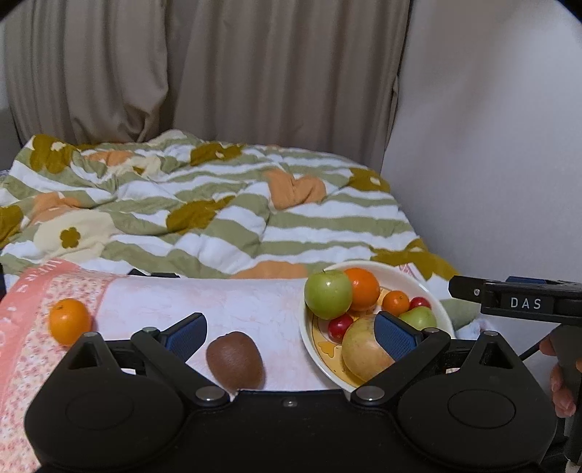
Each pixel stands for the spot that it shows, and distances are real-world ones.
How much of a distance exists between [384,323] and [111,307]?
1.046 ft

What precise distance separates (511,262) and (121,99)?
5.466 feet

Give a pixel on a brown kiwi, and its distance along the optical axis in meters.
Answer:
(235, 358), 0.237 meters

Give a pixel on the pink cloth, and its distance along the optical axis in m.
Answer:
(236,302), 0.331 m

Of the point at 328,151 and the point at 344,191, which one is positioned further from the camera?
the point at 328,151

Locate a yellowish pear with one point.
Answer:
[364, 351]

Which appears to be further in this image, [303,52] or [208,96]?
[208,96]

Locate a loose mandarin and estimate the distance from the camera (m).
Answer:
(70, 321), 0.219 m

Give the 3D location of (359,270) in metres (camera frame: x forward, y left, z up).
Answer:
(0.333, -0.087, -0.020)

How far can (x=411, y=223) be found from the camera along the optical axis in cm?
109.4

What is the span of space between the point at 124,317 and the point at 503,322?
2.916 ft

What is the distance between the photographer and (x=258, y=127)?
4.193 feet

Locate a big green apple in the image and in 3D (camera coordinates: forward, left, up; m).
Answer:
(328, 294), at (0.280, -0.040, -0.042)

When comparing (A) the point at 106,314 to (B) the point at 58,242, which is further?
(B) the point at 58,242

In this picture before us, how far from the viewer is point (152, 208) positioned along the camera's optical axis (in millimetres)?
724

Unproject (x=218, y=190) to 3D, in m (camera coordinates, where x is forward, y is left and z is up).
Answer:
(0.842, 0.233, 0.206)

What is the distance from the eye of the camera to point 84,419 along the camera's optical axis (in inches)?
1.57

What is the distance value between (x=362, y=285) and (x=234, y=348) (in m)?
0.167

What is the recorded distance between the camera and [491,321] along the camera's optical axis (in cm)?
64.2

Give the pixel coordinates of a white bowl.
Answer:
[407, 281]

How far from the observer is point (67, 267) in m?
0.344

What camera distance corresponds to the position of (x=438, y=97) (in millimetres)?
817

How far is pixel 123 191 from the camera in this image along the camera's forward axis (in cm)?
77.6
